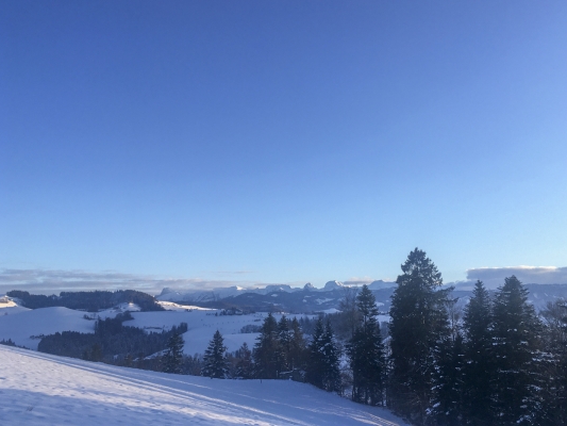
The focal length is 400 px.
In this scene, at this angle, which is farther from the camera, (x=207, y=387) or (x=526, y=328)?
(x=207, y=387)

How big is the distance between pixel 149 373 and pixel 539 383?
29.6m

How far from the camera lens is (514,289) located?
25.9 m

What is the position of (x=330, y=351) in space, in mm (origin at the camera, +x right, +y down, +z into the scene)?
(5588, 16540, 46963)

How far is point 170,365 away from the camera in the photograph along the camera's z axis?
56128 millimetres

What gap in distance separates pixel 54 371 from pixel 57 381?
13.7 feet

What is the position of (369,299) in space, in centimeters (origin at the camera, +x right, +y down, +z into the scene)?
(942, 952, 4303)

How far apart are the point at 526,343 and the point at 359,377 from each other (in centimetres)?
2013

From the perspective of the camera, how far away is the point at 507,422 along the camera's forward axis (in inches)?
919

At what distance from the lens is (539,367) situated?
23053mm

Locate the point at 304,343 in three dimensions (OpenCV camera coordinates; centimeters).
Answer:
(316, 1916, 5808)

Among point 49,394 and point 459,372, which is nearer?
point 49,394

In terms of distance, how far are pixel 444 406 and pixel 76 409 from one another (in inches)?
960

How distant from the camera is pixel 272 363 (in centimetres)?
5423

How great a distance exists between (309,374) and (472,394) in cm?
2591

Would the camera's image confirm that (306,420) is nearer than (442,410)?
Yes

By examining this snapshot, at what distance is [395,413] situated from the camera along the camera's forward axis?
33877 mm

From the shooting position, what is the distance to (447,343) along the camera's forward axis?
29190 millimetres

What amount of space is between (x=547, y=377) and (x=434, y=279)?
421 inches

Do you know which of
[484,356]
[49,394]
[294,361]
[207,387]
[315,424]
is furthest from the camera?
[294,361]

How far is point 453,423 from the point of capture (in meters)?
27.0

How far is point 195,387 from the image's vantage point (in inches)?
1182

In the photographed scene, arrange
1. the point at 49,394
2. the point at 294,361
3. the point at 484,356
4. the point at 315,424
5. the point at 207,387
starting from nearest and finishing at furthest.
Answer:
the point at 49,394 → the point at 315,424 → the point at 484,356 → the point at 207,387 → the point at 294,361
